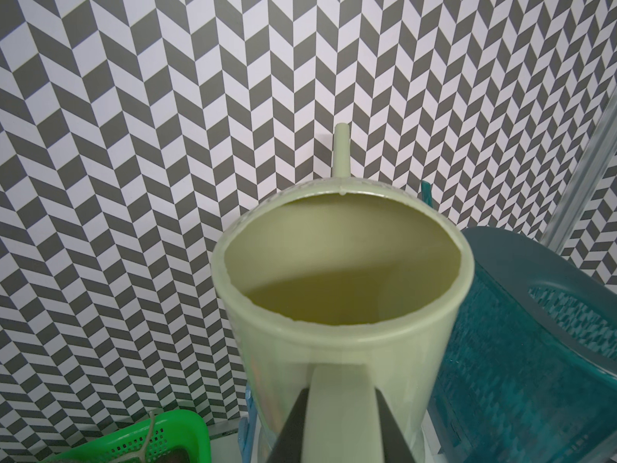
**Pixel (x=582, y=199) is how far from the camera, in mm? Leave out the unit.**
471

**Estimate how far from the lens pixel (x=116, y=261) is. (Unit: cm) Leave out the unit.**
34.0

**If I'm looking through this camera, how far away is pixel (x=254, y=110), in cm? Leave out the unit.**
30.4

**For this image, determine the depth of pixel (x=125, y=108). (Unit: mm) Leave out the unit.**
276

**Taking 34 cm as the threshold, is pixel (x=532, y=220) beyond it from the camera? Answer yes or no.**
Yes

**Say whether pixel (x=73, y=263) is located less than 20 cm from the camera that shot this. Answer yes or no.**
No

